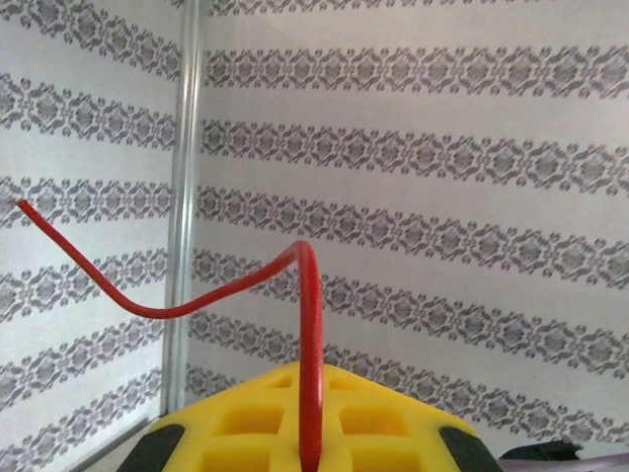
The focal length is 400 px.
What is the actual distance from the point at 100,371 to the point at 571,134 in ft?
2.88

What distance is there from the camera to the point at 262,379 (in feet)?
0.27

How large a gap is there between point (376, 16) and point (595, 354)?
0.64 meters

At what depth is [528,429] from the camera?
2.123 feet

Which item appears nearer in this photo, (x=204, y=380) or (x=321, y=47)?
(x=321, y=47)

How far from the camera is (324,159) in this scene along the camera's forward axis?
72.6 centimetres

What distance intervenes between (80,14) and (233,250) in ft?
1.53

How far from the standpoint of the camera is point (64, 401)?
0.66m

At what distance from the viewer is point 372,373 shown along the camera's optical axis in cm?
73.4

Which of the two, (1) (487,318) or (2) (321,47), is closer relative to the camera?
(1) (487,318)

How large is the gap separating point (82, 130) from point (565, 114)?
2.406ft

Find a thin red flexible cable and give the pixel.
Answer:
(314, 346)

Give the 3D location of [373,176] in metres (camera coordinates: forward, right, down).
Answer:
(0.697, 0.102, -0.103)

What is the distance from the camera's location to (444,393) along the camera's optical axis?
0.69 m

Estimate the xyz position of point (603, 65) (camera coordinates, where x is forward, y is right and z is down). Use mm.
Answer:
(566, 408, -241)

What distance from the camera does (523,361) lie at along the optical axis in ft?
2.10

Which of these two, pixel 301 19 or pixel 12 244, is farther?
pixel 301 19

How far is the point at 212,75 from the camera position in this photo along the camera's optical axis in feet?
2.59
